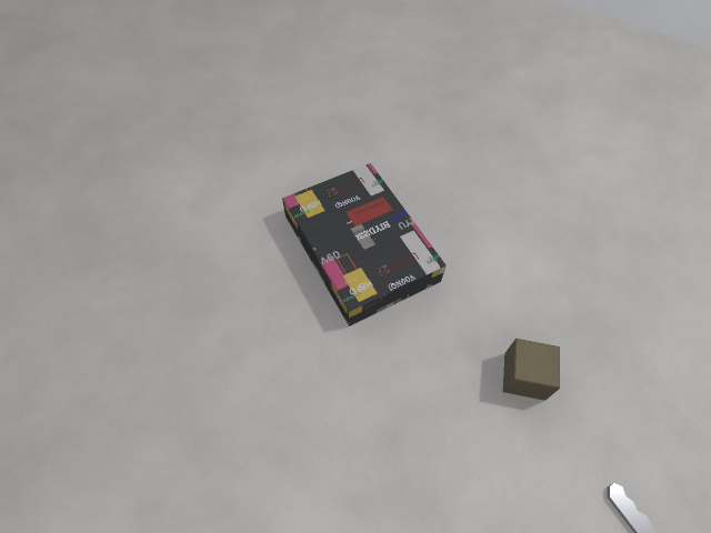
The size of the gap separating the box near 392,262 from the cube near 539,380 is 50 millimeters.
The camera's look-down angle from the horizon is 59 deg.
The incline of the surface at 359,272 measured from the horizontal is 0 deg.
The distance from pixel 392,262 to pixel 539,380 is 89 millimeters.
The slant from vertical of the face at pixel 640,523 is 89 deg.
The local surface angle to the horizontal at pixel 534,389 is 89 deg.
